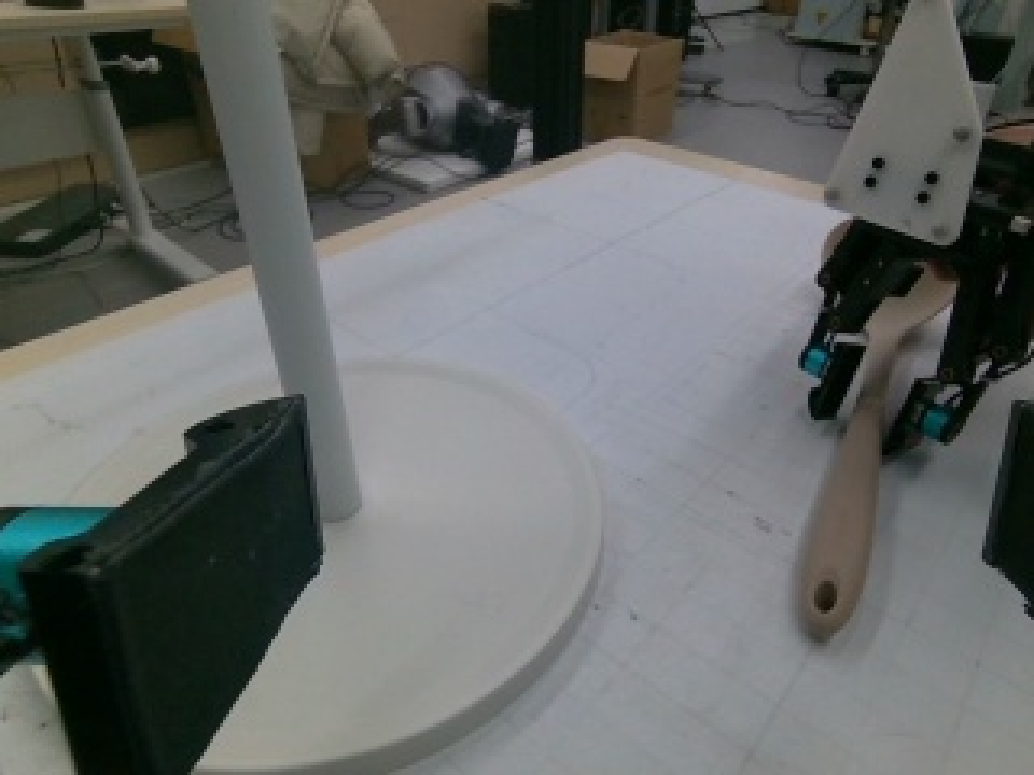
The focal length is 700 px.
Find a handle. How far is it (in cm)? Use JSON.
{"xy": [844, 505], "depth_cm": 28.2}
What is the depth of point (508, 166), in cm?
247.6
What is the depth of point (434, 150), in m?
2.54
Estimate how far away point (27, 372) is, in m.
0.36
